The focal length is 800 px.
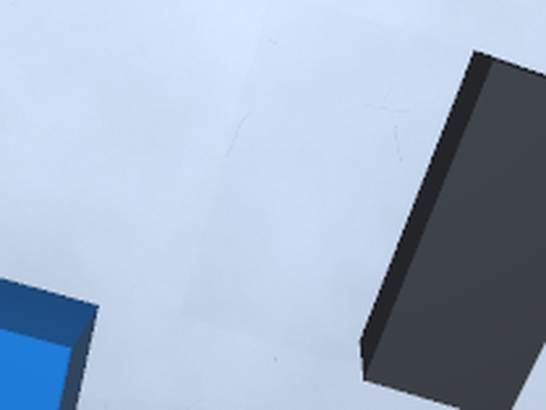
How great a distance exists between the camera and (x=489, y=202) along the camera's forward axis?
261 mm

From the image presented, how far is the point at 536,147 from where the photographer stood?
0.838ft

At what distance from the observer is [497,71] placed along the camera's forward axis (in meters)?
0.25

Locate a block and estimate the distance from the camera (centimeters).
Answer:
[497,236], 26.4 centimeters

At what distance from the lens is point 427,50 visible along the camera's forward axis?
28.2 cm

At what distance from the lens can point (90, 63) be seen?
28.9cm
